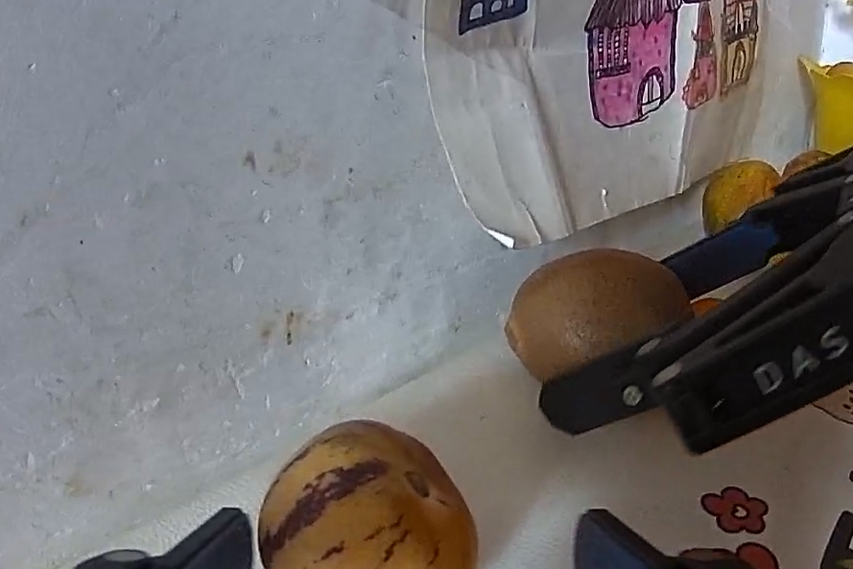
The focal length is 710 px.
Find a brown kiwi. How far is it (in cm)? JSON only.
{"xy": [584, 304], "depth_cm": 22.2}
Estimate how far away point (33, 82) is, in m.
0.125
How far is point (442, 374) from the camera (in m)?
0.252
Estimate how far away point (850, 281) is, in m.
0.122
